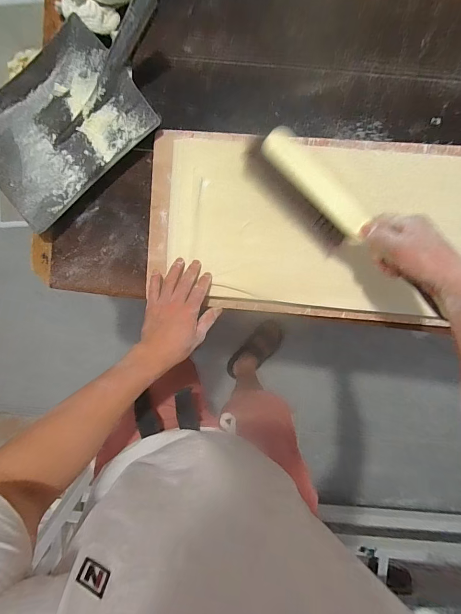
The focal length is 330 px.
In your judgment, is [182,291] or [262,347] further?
[262,347]

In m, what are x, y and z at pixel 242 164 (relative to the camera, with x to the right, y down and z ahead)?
(0.019, -0.235, 0.529)

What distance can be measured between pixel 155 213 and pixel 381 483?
146.6cm

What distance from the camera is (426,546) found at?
47.72 inches

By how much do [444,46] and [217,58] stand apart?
0.378 m

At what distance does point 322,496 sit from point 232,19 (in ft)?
5.113

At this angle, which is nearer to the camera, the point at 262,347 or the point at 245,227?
the point at 245,227

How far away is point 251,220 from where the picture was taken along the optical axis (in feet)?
1.788

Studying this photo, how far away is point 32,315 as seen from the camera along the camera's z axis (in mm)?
1749

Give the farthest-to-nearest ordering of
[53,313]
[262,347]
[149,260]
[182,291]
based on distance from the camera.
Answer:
[53,313] → [262,347] → [149,260] → [182,291]

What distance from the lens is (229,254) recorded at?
1.840 feet

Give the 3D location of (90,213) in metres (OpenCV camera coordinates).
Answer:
(-0.259, -0.173, 0.586)

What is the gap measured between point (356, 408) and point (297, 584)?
1300 millimetres

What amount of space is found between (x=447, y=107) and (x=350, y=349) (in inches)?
38.81

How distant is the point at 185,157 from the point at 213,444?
0.450 metres

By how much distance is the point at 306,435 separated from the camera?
1390mm

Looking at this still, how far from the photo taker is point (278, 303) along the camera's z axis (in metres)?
0.592

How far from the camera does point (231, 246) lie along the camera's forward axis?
55.8cm

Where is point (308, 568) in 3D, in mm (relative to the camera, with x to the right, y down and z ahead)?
(59, 199, 272)

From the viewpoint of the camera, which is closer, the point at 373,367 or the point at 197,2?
the point at 197,2

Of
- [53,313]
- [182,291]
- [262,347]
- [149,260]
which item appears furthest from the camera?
[53,313]

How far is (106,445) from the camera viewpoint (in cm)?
59.4

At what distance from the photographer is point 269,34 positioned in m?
0.541
